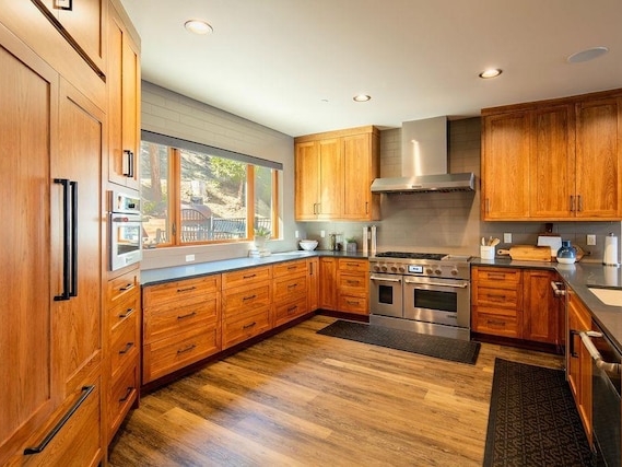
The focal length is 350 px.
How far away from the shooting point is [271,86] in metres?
3.31

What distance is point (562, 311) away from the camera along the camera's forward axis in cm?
324

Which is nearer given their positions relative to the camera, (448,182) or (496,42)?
(496,42)

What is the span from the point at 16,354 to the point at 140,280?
160cm

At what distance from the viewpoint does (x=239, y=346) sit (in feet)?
11.6

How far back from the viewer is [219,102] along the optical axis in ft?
12.3

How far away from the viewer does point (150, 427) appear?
224 centimetres

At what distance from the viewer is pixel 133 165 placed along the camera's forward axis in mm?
2322

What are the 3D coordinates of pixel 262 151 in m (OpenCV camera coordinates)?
(-0.64, -1.09, 4.68)

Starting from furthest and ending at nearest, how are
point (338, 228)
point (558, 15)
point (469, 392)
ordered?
point (338, 228) > point (469, 392) > point (558, 15)

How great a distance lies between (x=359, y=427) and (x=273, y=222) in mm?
3272

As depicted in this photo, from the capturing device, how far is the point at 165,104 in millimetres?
3398

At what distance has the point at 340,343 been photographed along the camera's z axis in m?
3.71

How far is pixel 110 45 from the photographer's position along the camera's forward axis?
6.22ft

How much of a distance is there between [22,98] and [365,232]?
14.0ft

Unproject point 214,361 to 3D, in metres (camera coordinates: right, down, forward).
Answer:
(-0.89, 1.18, 3.26)

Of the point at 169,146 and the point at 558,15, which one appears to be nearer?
the point at 558,15

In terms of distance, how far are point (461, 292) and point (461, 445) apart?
6.66 feet

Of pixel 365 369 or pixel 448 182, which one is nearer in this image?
pixel 365 369

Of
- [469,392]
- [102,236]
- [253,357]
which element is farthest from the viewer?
[253,357]

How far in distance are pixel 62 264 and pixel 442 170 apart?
13.0 ft

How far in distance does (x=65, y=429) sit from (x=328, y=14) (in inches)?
97.7

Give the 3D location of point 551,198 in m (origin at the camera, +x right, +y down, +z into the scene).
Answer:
(2.50, -0.36, 3.60)
